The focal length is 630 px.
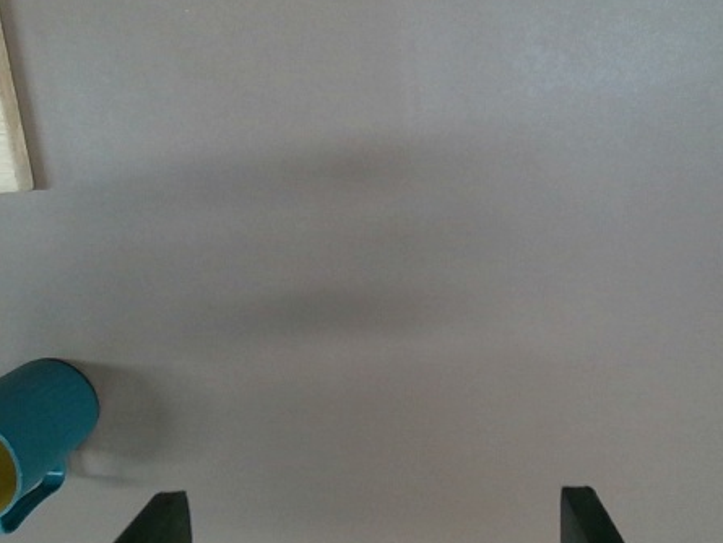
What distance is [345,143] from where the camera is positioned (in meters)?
0.432

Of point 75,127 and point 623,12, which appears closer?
point 623,12

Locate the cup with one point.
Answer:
(2, 444)

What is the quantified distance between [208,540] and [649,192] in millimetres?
440

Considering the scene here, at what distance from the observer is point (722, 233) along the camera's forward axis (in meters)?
0.400

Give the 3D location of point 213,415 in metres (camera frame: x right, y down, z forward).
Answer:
(-0.114, 0.112, 0.503)

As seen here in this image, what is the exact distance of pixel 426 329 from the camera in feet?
1.490

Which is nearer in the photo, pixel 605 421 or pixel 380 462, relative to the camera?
pixel 605 421

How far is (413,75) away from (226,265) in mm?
190

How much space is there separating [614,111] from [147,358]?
1.266 ft

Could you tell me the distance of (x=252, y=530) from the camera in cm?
52.3

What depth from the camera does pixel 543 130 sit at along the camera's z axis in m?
0.406

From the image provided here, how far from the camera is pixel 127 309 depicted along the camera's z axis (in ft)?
1.618

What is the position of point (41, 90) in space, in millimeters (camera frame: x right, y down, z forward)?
(-224, -128, 461)

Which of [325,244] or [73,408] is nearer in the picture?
[325,244]

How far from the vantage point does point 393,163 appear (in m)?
0.429

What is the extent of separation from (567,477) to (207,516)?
0.293 metres

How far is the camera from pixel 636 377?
1.427ft
